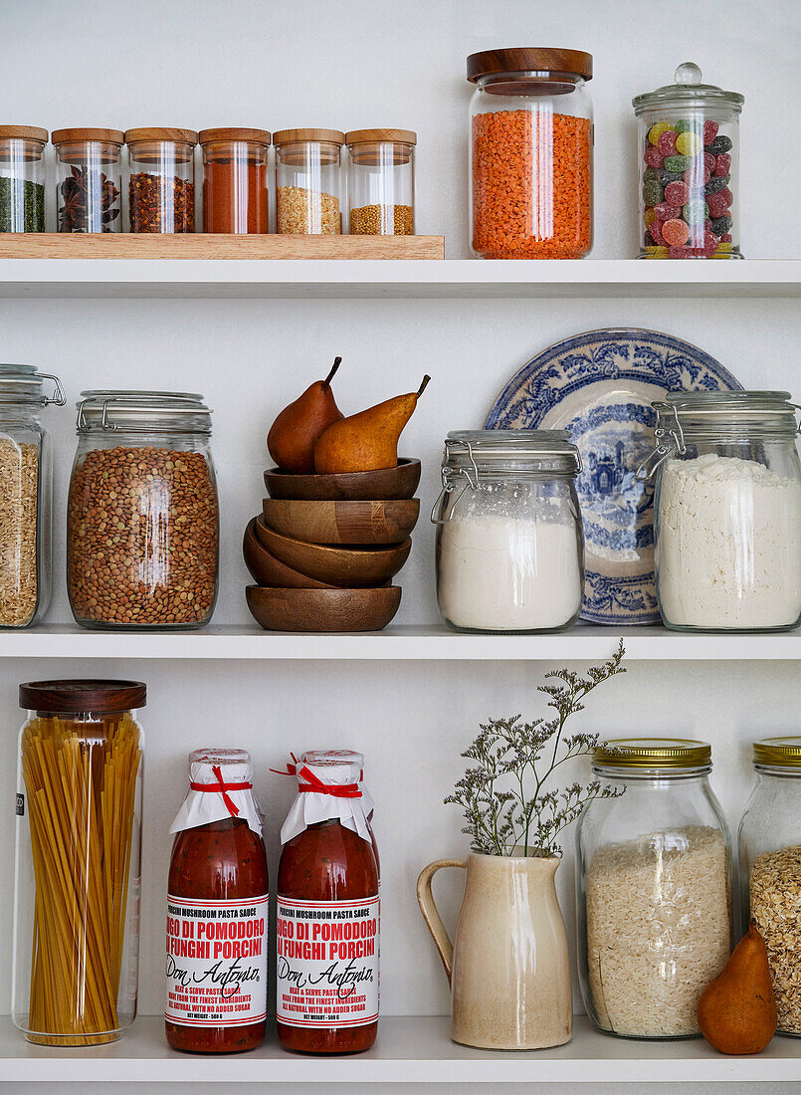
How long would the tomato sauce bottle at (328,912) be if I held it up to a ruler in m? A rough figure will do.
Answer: 0.2 meters
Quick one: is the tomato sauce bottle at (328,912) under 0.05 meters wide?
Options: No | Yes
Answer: No
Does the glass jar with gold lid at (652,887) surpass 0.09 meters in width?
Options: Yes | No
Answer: Yes
